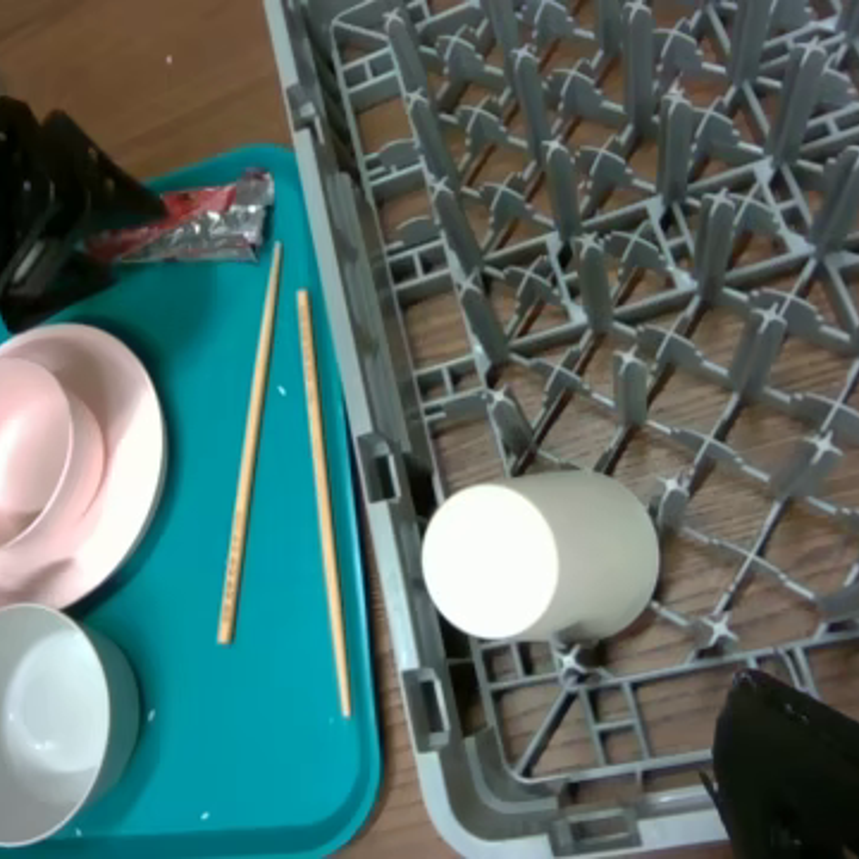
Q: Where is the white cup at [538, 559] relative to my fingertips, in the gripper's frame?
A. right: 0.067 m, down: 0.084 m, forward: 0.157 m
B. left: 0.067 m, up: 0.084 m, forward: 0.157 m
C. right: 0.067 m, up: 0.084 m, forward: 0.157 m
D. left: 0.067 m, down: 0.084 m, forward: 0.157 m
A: A
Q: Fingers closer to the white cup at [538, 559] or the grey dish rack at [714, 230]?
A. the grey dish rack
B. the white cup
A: B
